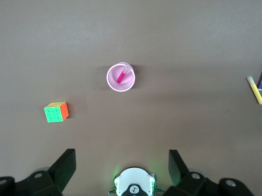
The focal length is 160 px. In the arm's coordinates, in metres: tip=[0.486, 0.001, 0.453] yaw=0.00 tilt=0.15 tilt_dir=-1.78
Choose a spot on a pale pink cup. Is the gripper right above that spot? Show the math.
Pale pink cup: at (121, 78)
Where the gripper would land: (133, 87)
Gap right in the picture ≈ -0.040 m
Gap up in the picture ≈ 0.041 m
Picture right, in the arm's axes = (cos(yaw), sin(yaw)) = (cos(0.00), sin(0.00)) = (1.000, 0.000)
Picture up, in the arm's axes = (-sin(yaw), cos(yaw)) = (0.000, 1.000)
Move = gap right × picture right + gap up × picture up = -0.040 × (1.000, 0.000) + 0.041 × (0.000, 1.000) = (-0.040, 0.041) m
Goal = tip + move = (0.486, 0.001) + (-0.040, 0.041) = (0.446, 0.042) m
Length of the move = √((-0.040)² + 0.041²) = 0.057 m
Lined up (within 0.02 m)? 0.057 ≥ 0.02, so no
